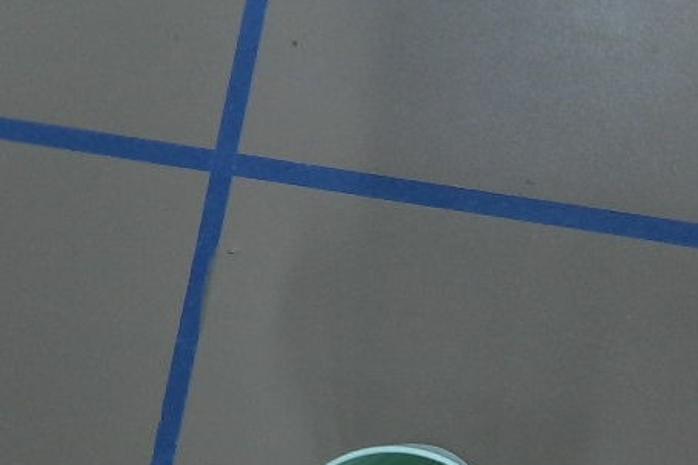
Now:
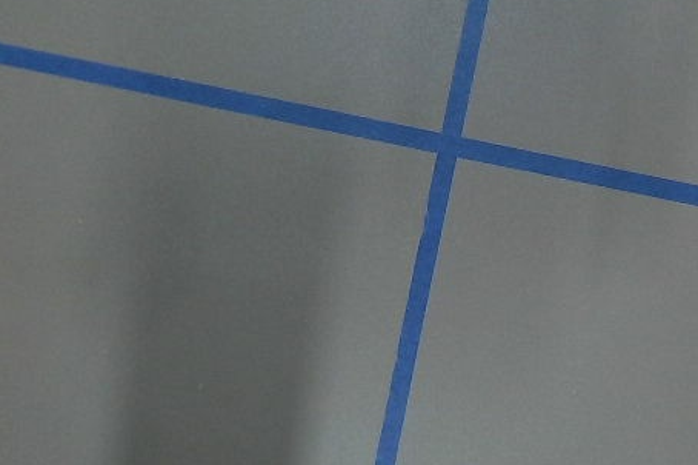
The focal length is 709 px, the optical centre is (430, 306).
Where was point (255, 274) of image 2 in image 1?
out of view
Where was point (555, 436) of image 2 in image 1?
out of view
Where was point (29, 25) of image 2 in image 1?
[670, 192]
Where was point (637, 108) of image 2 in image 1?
out of view
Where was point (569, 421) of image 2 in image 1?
out of view
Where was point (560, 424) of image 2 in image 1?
out of view
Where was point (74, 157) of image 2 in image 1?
out of view
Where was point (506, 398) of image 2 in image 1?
out of view
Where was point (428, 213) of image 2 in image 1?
out of view
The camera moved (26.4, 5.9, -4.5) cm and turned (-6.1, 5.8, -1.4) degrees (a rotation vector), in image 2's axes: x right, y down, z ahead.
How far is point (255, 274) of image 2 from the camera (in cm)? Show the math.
Same point in image 1: out of view, so can't triangulate
Estimated depth ≈ 35.0 cm
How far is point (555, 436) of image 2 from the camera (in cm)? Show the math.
Same point in image 1: out of view, so can't triangulate
Estimated depth ≈ 35.8 cm
